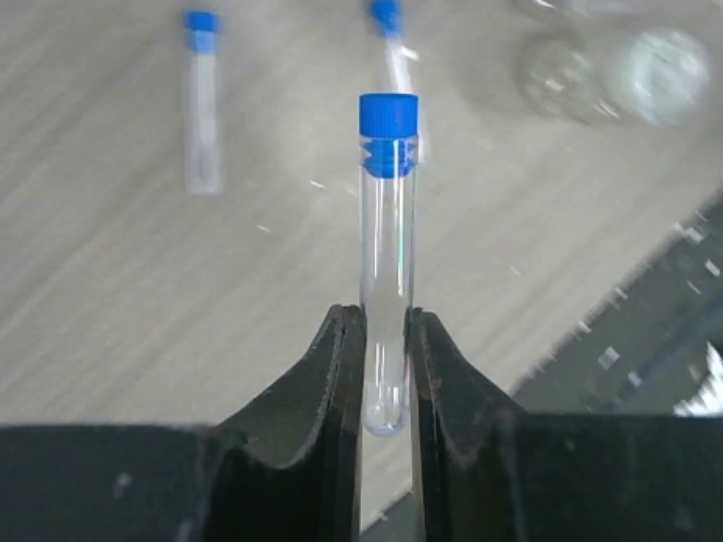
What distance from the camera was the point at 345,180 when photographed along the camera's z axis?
12.36 inches

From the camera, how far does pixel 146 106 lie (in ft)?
0.935

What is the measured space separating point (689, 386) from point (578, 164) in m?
0.178

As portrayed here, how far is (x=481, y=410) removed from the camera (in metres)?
0.083

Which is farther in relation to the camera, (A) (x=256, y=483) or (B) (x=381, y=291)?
(B) (x=381, y=291)

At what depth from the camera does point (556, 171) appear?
0.336 meters

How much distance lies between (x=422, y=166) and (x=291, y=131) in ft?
0.231

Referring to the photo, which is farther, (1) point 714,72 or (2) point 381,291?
(1) point 714,72

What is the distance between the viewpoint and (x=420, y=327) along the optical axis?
0.402ft

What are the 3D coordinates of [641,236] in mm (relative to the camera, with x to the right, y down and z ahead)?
(169, -21, 360)

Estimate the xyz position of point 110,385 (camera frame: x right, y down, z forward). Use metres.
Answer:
(-0.127, 0.057, 0.320)

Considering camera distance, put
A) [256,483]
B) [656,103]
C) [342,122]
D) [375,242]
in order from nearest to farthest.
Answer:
[256,483] < [375,242] < [656,103] < [342,122]

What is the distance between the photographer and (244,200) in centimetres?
30.7

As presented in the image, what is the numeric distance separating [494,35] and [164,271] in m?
0.205

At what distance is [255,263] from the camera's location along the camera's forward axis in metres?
0.317

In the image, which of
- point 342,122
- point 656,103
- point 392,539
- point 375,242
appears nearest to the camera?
point 375,242

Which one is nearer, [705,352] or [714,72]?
[714,72]

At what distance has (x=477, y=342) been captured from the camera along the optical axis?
357mm

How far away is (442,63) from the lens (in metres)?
0.306

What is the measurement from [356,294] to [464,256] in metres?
0.063

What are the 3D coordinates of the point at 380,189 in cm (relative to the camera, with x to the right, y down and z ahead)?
(0.4, -1.7, 13.0)

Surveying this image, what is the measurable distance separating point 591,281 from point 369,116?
0.275 m

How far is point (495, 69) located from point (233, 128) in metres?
0.138
